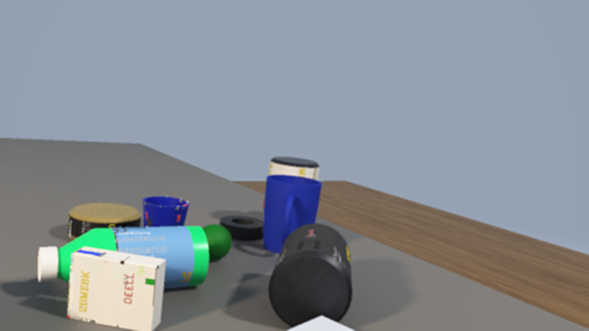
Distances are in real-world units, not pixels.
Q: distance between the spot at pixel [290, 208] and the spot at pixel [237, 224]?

12cm

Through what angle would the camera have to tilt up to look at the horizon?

8 degrees

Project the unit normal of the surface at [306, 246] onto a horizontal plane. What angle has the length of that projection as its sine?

14 degrees

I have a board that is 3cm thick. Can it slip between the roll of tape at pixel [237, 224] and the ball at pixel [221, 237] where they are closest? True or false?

True

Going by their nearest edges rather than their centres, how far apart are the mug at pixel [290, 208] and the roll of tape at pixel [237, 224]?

1cm

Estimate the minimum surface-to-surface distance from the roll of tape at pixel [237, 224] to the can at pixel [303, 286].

16cm

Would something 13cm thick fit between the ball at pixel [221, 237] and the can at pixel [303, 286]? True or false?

False

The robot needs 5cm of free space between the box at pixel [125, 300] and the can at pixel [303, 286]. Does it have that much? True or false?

True

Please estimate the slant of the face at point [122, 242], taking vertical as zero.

52 degrees

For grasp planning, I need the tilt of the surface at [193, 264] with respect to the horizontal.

86 degrees

